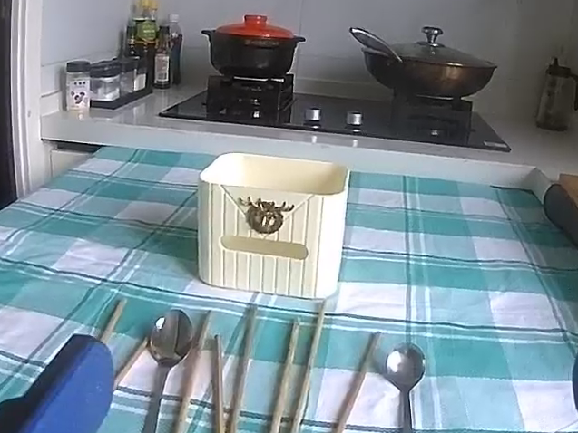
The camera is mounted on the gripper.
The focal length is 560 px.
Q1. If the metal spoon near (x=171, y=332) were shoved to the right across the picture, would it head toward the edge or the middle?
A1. The middle.

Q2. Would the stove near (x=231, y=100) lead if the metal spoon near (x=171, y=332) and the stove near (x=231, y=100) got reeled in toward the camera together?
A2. No.

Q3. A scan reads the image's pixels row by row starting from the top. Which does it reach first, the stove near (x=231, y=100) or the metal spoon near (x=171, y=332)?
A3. The stove.

